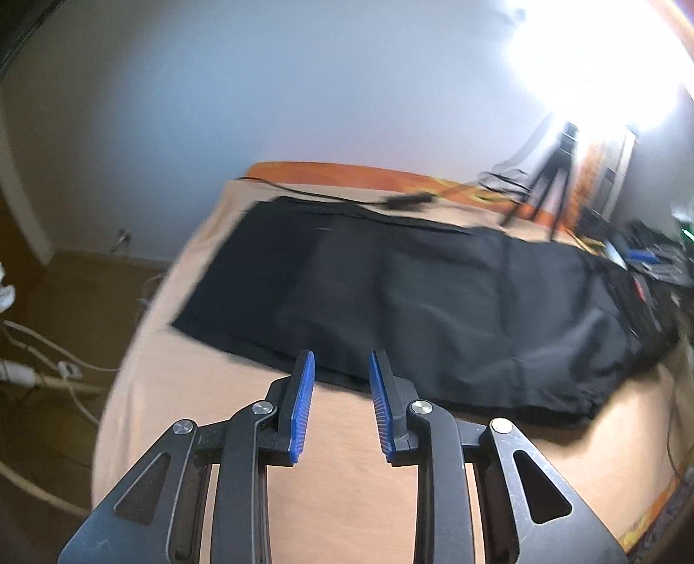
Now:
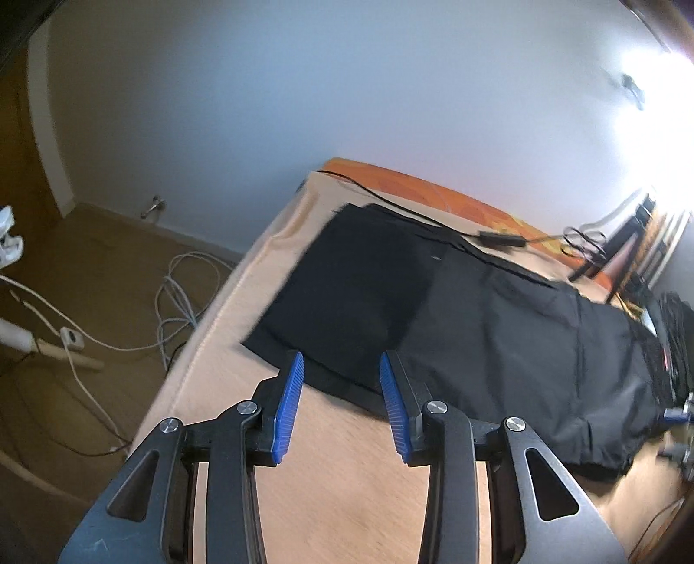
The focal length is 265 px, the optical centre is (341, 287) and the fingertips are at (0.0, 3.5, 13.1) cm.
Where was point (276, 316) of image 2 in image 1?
[195, 302]
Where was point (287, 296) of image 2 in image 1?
[203, 286]
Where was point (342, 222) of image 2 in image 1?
[251, 218]
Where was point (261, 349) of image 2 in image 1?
[186, 326]
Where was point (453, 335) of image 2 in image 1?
[340, 293]
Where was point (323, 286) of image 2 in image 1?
[229, 273]
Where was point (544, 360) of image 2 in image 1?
[453, 304]
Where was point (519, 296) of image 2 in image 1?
[423, 248]
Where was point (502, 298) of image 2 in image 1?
[401, 252]
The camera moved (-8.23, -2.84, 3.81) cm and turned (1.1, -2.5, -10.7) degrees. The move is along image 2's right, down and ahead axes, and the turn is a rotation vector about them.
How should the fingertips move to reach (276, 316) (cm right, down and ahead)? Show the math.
Match in image 1: (195, 302)
Lens distortion: too large to triangulate
Estimated depth ≈ 19.4 cm
Right of the camera ≈ -4.9 cm
Down from the camera ≈ 2.2 cm
Offset = (right, down, depth) - fingertips = (-4.9, 2.2, 19.4) - (0.0, 3.5, 13.1) = (-4.9, -1.3, 6.3) cm
Between the fingers? no
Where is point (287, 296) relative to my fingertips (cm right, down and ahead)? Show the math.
Match in image 1: (203, 286)
Lens distortion: too large to triangulate
Estimated depth ≈ 20.7 cm
Right of the camera = (x - centre x) · depth / focal length = (287 - 341) · 20.7 / 265 = -4.2 cm
Down from the camera = (y - centre y) · depth / focal length = (296 - 287) · 20.7 / 265 = 0.7 cm
Offset = (right, down, depth) - fingertips = (-4.2, 0.7, 20.7) - (0.0, 3.5, 13.1) = (-4.2, -2.8, 7.6) cm
Between the fingers? no
